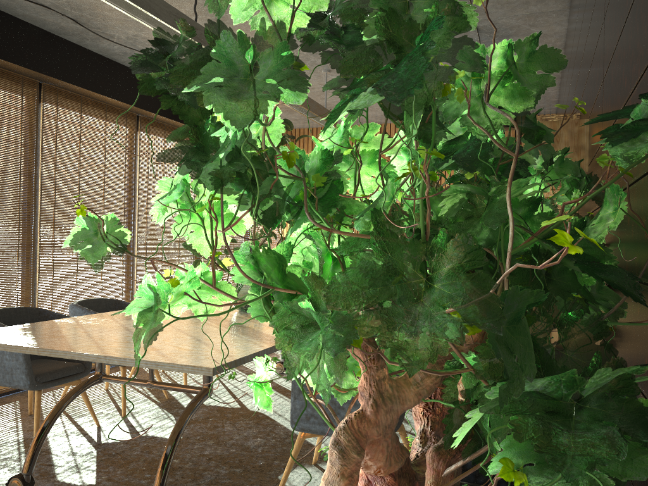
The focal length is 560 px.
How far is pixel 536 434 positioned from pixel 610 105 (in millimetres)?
1627

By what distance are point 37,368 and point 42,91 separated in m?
2.91

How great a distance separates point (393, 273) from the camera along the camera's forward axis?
386 mm

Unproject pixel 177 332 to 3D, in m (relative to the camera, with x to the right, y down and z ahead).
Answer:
(-0.92, 0.56, 3.53)

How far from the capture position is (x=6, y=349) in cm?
302

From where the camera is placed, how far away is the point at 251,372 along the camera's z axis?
21.4 ft

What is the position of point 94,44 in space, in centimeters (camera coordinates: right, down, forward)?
(-234, -203, 573)

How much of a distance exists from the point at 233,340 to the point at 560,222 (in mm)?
2905

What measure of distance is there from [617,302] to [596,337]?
43cm

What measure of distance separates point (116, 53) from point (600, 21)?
17.1 feet

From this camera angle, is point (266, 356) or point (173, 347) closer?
point (266, 356)

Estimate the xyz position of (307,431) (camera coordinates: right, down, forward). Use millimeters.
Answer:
(-96, 1086, 3227)

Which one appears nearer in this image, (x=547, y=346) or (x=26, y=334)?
(x=547, y=346)

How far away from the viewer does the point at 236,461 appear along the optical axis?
3.85m

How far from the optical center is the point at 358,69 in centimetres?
48

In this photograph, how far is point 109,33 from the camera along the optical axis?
5424 millimetres

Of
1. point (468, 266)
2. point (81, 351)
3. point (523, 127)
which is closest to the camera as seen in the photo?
point (468, 266)

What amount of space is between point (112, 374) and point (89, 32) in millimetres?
3604

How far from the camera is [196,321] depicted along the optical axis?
13.3ft

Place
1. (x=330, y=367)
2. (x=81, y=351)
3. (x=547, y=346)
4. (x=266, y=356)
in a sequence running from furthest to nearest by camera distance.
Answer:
(x=81, y=351), (x=266, y=356), (x=547, y=346), (x=330, y=367)

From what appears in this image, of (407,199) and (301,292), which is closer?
(407,199)

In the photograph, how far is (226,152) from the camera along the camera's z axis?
613 mm

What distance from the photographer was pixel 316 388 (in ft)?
1.63
